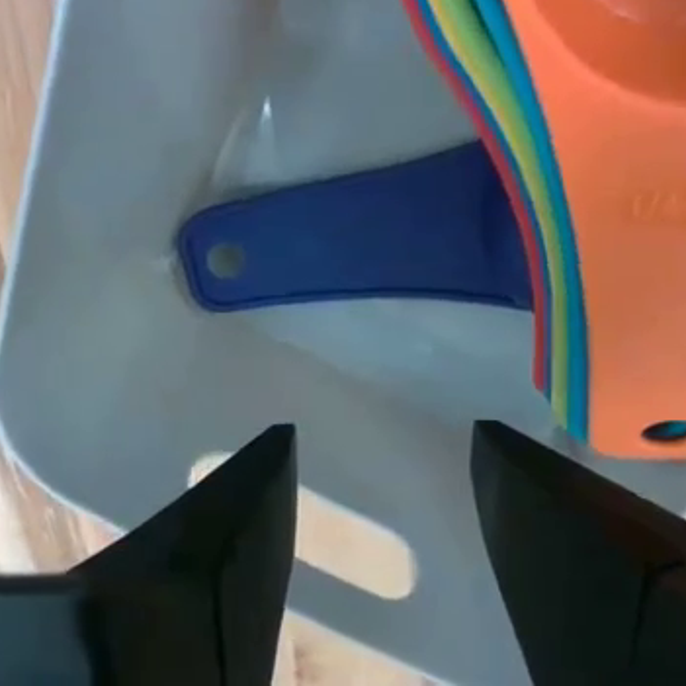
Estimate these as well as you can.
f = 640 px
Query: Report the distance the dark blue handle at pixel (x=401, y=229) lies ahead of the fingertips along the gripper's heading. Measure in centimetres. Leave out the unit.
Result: 6.8
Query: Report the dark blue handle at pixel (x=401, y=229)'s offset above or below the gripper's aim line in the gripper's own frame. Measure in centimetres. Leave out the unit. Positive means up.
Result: 2.6
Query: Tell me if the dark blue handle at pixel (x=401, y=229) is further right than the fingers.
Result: yes
